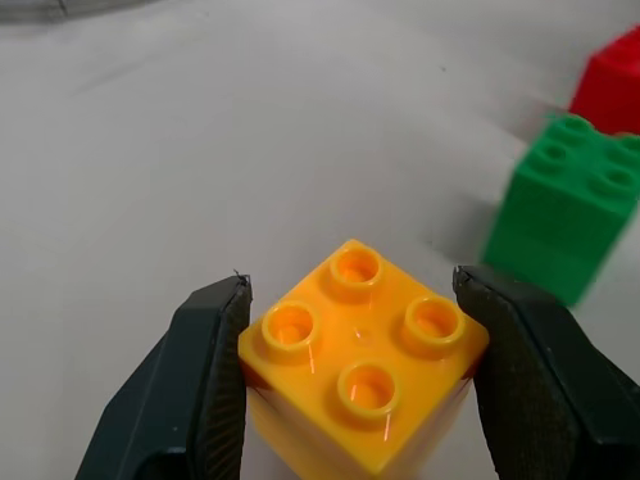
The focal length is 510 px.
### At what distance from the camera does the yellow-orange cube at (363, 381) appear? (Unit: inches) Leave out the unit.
3.1

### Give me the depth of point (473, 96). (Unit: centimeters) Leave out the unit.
21.7

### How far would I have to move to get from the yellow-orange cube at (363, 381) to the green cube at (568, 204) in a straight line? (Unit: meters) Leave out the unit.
0.077

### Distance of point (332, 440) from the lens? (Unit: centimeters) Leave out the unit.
7.5

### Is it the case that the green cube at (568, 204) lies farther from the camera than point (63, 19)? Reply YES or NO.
NO.

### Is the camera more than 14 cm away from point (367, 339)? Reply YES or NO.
NO.

